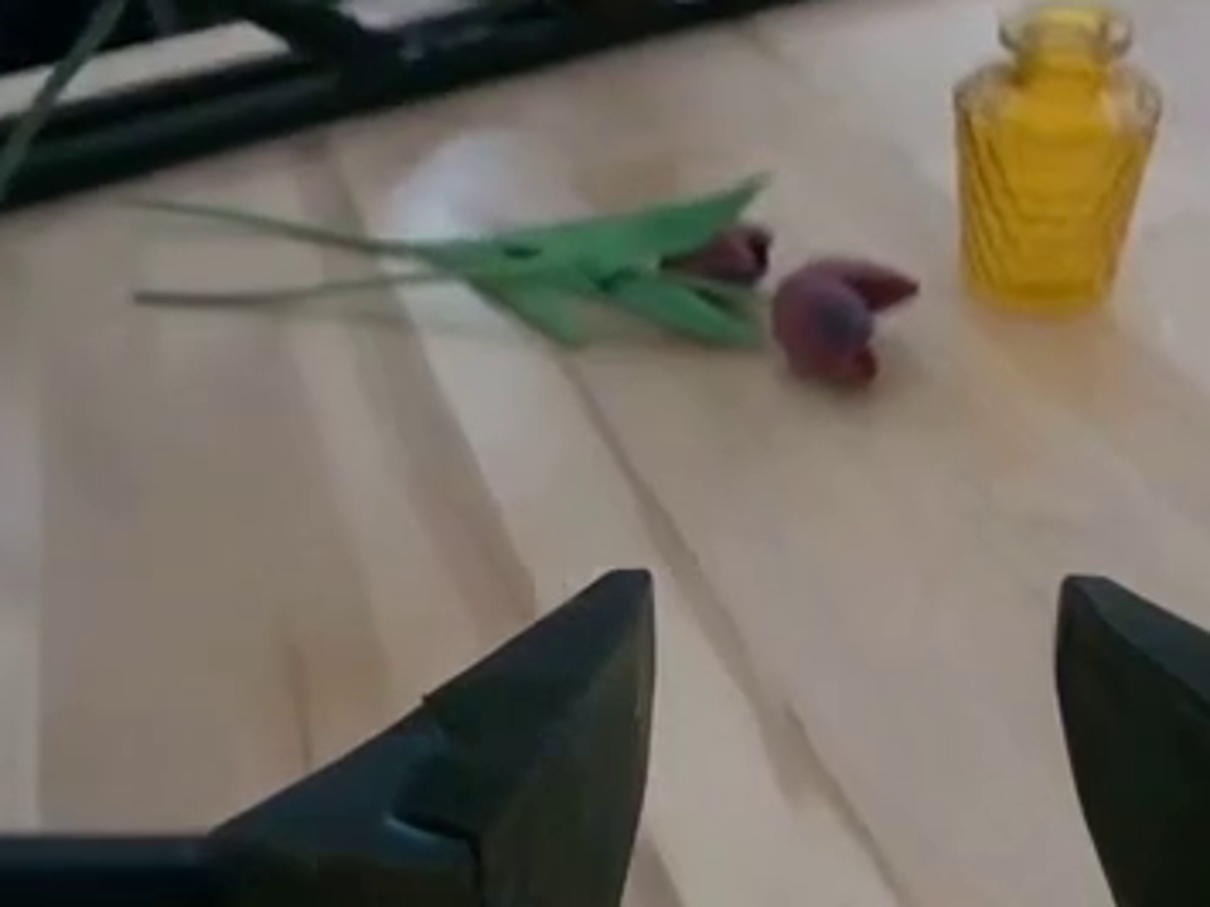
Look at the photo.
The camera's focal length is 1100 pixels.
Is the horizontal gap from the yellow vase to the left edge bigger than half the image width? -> yes
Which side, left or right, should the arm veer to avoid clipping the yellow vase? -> left
